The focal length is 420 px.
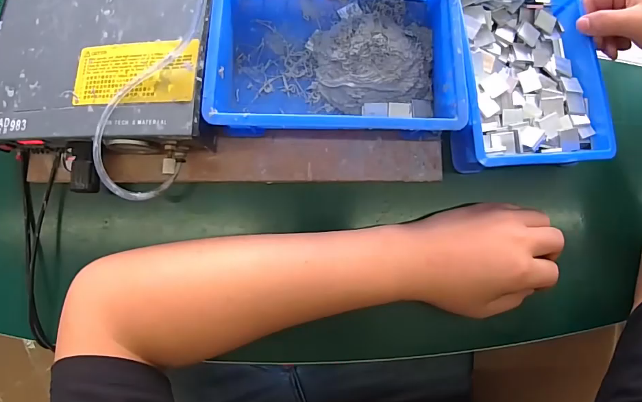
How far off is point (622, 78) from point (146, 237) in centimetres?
53.0

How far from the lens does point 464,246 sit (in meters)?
0.306

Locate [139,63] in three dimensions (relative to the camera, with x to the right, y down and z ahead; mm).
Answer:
(-139, -103, 289)

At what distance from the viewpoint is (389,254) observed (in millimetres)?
304

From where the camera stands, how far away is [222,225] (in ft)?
1.165

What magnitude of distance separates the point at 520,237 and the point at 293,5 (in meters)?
0.281

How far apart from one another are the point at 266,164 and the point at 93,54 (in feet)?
0.571

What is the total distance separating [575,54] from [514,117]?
0.319 feet

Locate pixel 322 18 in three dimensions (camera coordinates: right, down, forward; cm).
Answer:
(0.0, -16.2, 35.2)

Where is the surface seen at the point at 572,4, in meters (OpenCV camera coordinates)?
(0.246, -0.192, 0.328)

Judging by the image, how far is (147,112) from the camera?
11.27 inches

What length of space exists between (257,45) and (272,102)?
0.055m

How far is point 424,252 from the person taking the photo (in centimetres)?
30.5

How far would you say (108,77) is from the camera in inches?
11.31

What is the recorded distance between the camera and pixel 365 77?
33.2 cm

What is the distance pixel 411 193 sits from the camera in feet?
1.187

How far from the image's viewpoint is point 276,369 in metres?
0.537
